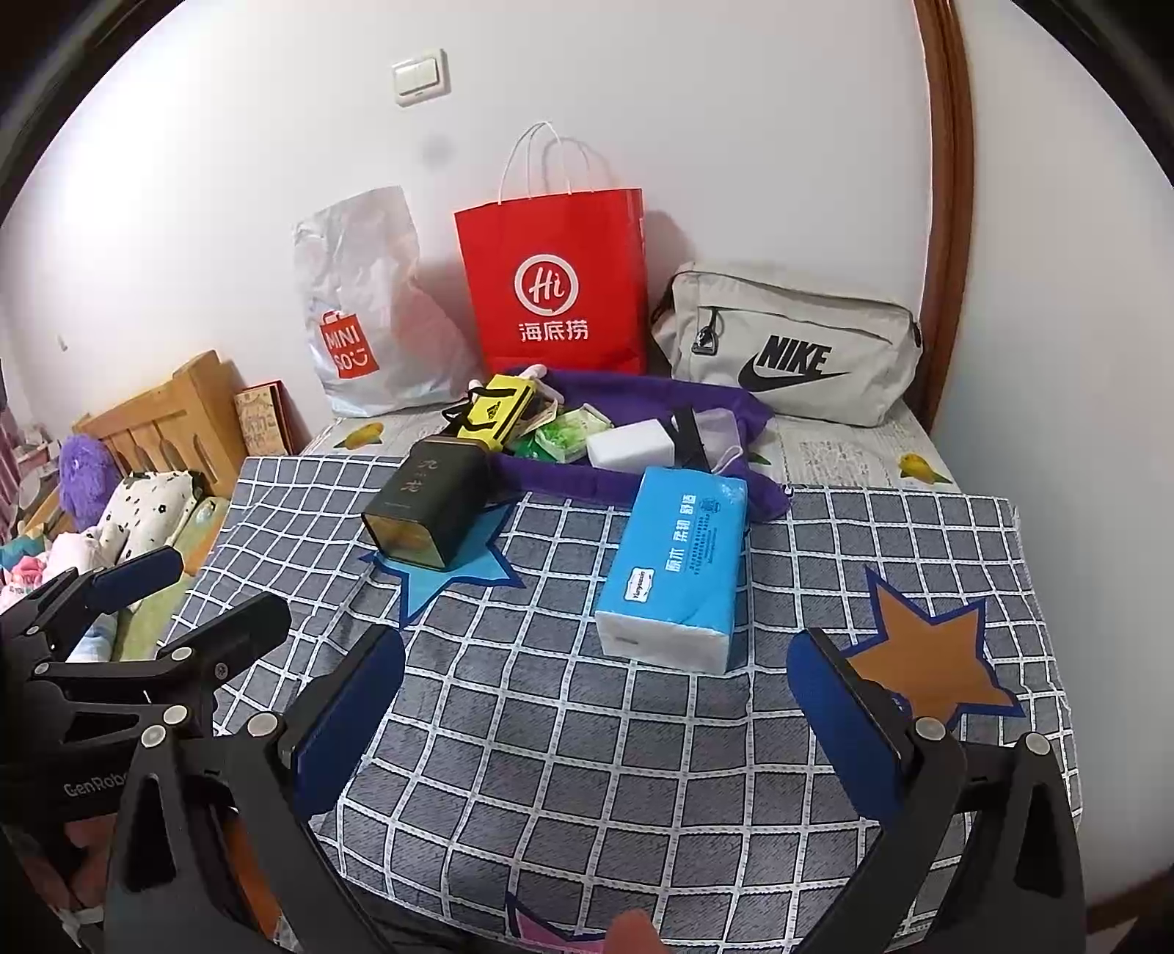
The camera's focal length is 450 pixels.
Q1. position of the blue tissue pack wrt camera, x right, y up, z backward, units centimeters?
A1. (4.4, -6.4, -27.8)

